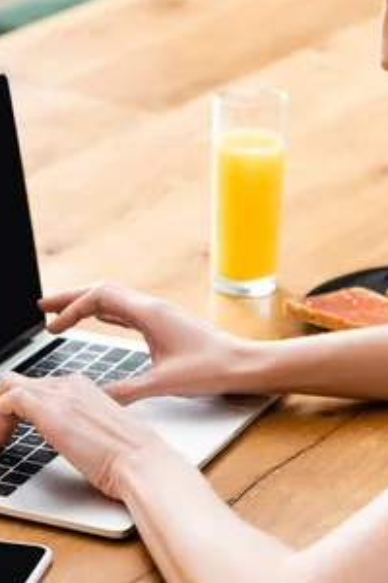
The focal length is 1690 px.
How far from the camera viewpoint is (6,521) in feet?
4.10

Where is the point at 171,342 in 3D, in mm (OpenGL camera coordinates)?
(-19, -44, -1464)

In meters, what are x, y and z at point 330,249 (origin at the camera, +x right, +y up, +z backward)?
(0.14, 0.04, -1.80)

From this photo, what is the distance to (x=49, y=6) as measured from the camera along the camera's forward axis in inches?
134

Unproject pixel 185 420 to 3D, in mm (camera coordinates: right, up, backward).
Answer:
(-7, -108, -1411)

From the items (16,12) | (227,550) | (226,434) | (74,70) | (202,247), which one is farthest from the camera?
(16,12)

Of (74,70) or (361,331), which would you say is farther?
(74,70)

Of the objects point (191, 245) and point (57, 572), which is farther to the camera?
point (191, 245)

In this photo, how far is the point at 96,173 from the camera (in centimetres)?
197

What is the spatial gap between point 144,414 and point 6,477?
0.54 feet

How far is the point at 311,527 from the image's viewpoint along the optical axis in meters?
1.25

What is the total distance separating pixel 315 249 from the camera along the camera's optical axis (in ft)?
5.93

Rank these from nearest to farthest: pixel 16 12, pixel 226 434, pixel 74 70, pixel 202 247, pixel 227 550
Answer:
pixel 227 550 → pixel 226 434 → pixel 202 247 → pixel 74 70 → pixel 16 12

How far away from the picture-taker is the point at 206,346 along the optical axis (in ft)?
4.77

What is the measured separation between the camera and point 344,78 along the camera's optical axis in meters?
2.31

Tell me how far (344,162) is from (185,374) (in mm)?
677

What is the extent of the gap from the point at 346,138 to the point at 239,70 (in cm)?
27

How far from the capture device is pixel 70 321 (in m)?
1.51

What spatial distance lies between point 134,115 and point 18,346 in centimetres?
70

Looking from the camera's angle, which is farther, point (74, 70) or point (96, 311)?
point (74, 70)

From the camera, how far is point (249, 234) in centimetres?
170

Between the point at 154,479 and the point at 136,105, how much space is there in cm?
103

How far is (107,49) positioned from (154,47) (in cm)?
7
